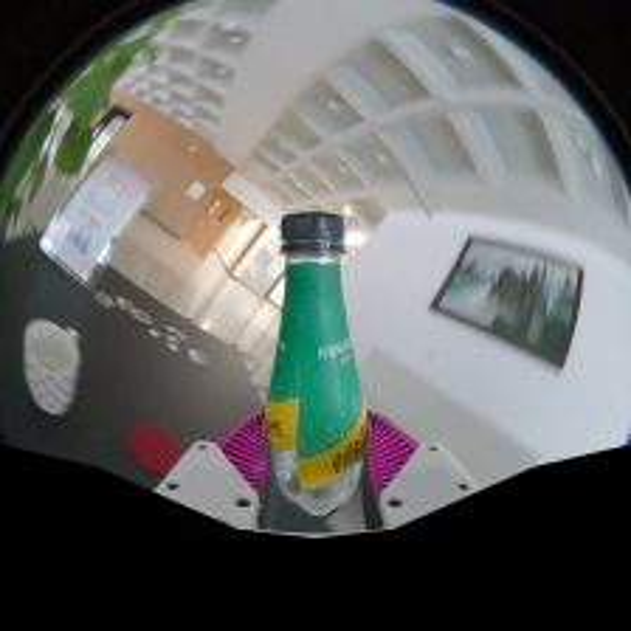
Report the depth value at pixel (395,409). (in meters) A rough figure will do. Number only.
1.99
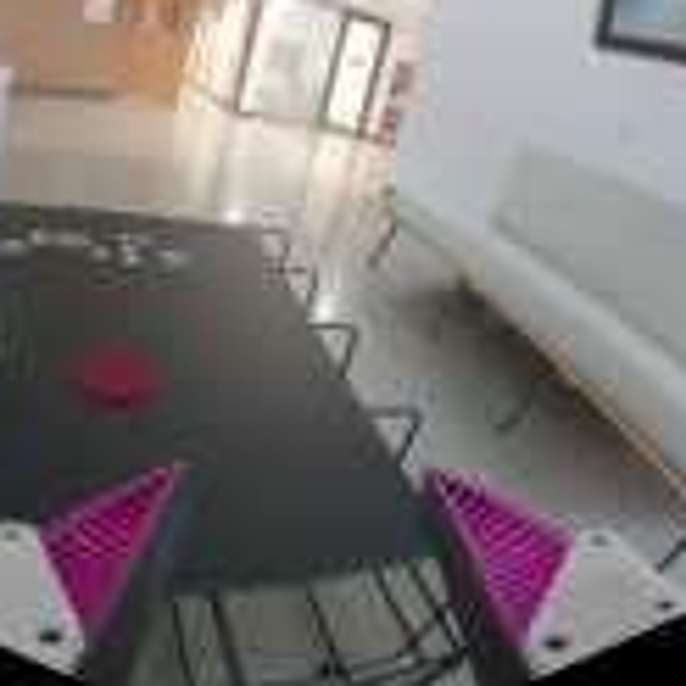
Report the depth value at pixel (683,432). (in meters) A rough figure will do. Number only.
0.87
